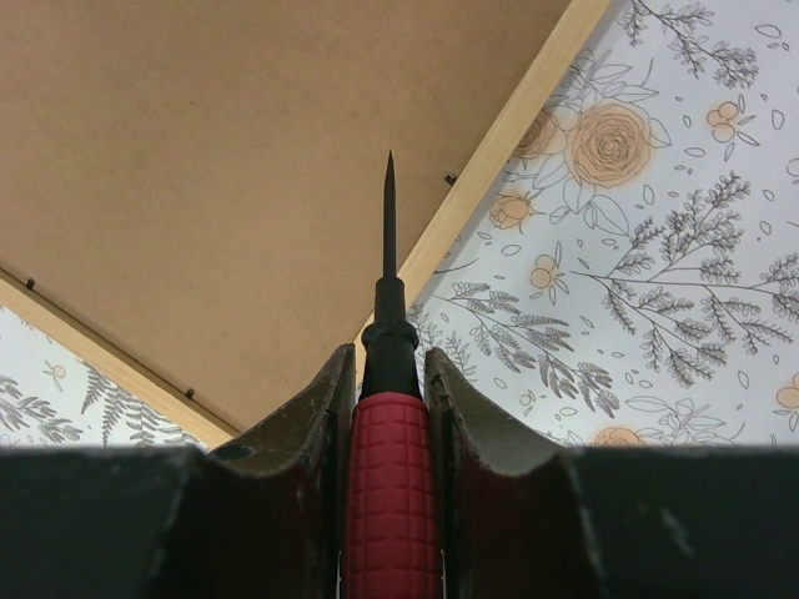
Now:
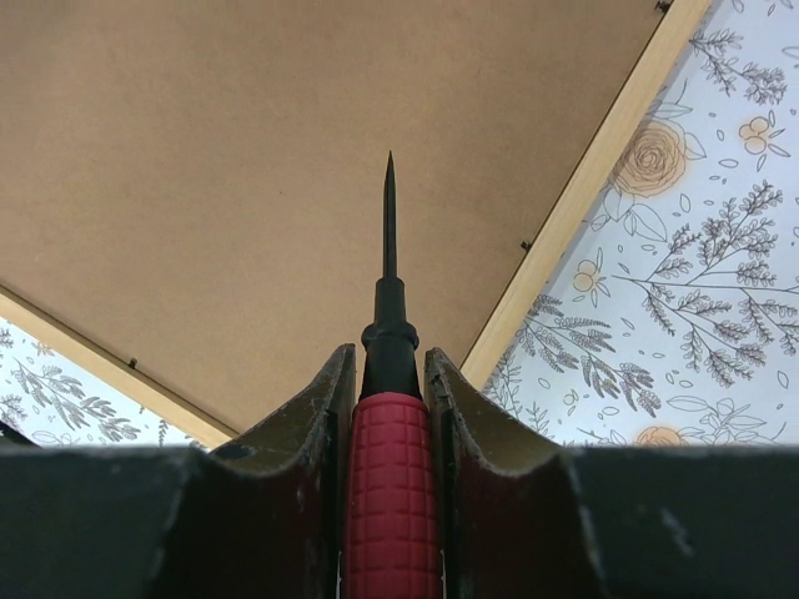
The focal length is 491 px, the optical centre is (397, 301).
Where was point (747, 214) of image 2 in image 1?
[712, 206]
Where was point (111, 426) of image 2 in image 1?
[52, 426]
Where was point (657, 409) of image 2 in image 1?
[615, 410]
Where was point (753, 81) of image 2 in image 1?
[723, 62]
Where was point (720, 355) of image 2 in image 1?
[681, 354]
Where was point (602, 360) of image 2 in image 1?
[560, 359]
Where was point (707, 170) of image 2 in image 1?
[672, 159]
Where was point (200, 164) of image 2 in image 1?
[129, 148]
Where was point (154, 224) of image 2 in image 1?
[83, 214]
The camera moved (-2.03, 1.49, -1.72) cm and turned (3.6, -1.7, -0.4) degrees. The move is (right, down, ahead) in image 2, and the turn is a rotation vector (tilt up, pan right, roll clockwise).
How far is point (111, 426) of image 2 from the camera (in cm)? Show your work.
Match in image 1: (52, 426)
Lens distortion: small
Corrected for the turn = (52, 426) rotated by (-3.6, 1.7, 0.4) degrees = (66, 454)
Disparity in x = 66 - 111 = -45 px
Pixels from centre = 66 - 397 = -331 px
Depth = (focal length · move right - pixels from centre · move ahead) / disparity = (491 · (-2.03) - (-331) · (-1.72)) / (-45) = (-996.73 - 569.32) / (-45) = -1566.05 / (-45) = 34.8 cm
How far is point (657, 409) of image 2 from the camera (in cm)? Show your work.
Match in image 1: (615, 410)
Lens distortion: small
Corrected for the turn = (615, 410) rotated by (-3.6, 1.7, 0.4) degrees = (636, 446)
Disparity in y = 446 - 409 = 37 px
Pixels from centre = 446 - 301 = 145 px
Depth = (focal length · move down - pixels from centre · move ahead) / disparity = (491 · 1.49 - 145 · (-1.72)) / 37 = (731.59 - (-249.4)) / 37 = 980.99 / 37 = 26.5 cm
